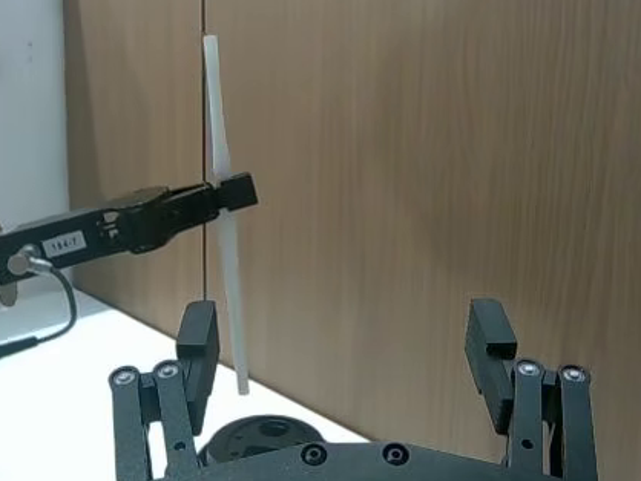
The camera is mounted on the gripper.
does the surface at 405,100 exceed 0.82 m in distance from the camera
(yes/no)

No.

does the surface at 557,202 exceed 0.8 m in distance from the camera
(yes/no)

No.

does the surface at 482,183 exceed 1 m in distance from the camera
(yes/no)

No.

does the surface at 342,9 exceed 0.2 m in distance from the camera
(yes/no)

Yes.

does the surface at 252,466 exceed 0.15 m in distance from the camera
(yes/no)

No.

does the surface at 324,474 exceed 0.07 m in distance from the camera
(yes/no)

Yes.

